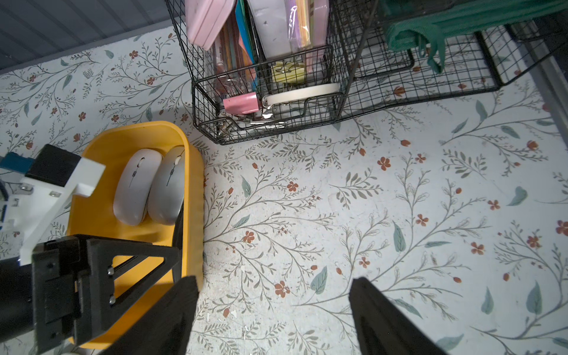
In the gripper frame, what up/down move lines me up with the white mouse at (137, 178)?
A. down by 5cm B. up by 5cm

A.

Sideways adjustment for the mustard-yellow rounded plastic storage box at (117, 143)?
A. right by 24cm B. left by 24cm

B.

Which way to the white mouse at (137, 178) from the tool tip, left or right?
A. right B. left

B.

